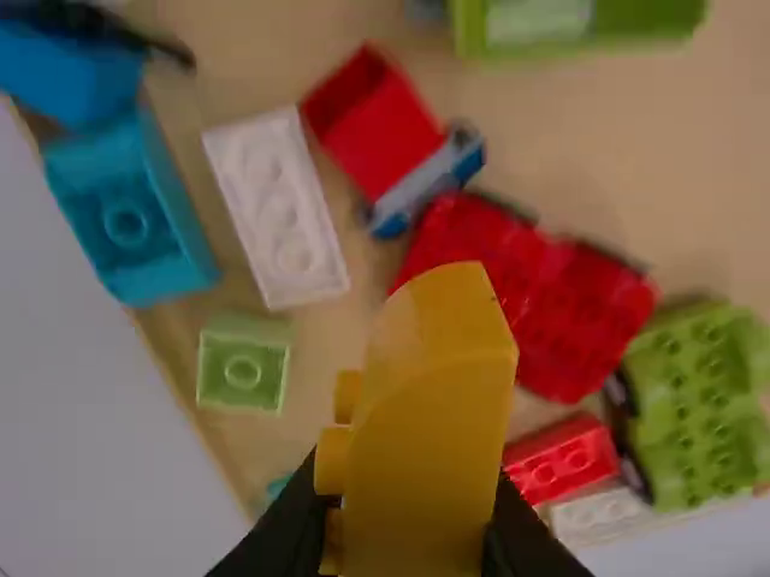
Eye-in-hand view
Euclidean distance, fingertips → the curved yellow plastic block seen at (421, 468)? [mm] Leave out the unit.
34

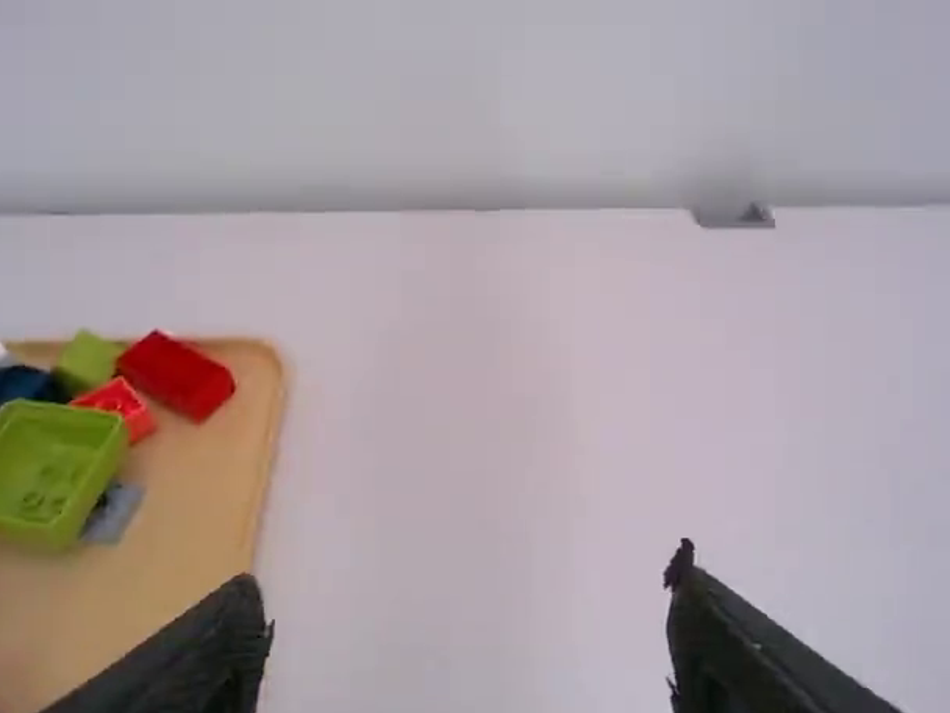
Euclidean distance, fingertips → the green open-topped block seen at (32, 477)? [mm] Leave out the unit.
290

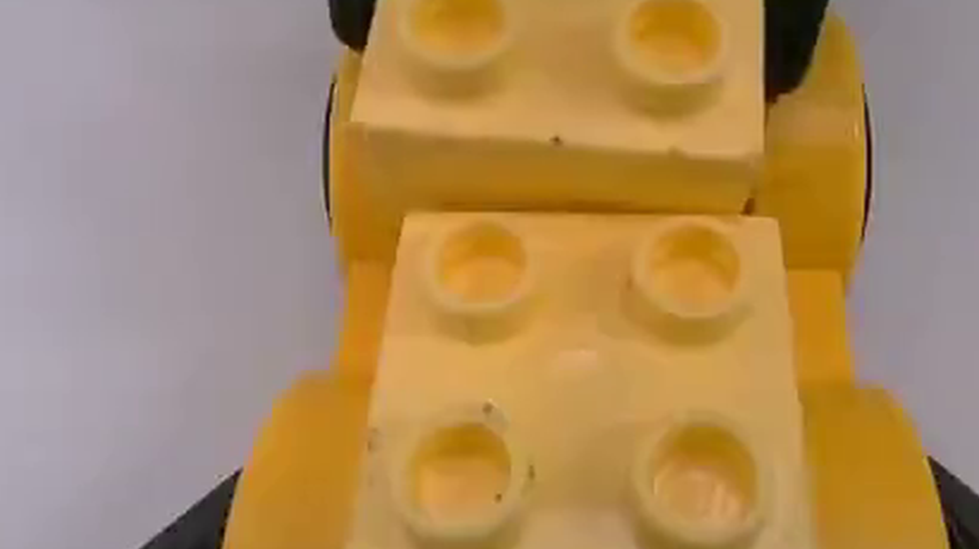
Euclidean distance, fingertips → the curved yellow plastic block seen at (810, 189)? [mm] Leave out the unit.
40

